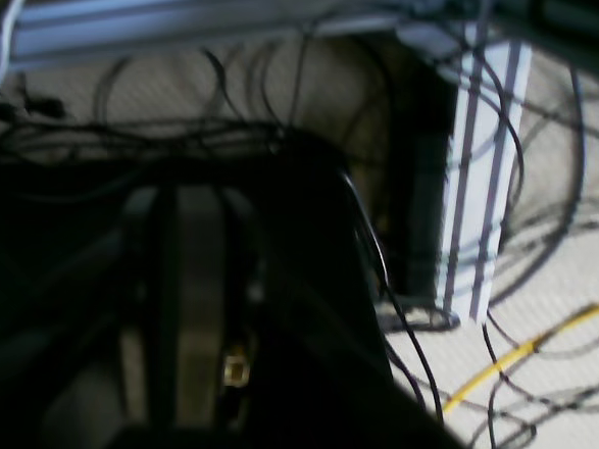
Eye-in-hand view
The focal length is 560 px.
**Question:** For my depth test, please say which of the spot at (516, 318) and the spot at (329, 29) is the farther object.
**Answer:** the spot at (516, 318)

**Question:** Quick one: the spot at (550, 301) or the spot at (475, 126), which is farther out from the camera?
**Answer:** the spot at (550, 301)

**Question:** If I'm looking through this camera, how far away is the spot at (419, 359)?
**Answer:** 751 millimetres

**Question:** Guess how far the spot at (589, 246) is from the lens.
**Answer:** 715 millimetres

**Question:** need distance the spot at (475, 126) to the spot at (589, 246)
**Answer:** 232 millimetres

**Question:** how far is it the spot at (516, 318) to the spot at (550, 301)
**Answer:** 42 millimetres

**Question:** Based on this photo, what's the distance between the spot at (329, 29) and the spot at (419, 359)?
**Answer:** 428 millimetres

